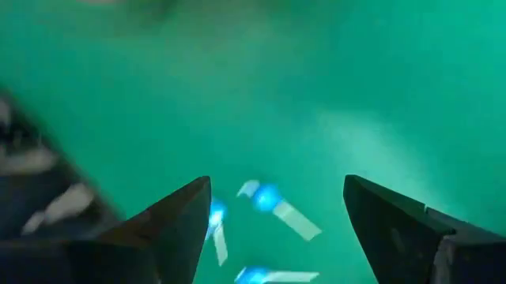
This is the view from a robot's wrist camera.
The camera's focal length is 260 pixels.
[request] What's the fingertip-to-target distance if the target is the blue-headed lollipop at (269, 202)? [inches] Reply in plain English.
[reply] I estimate 7.2 inches.
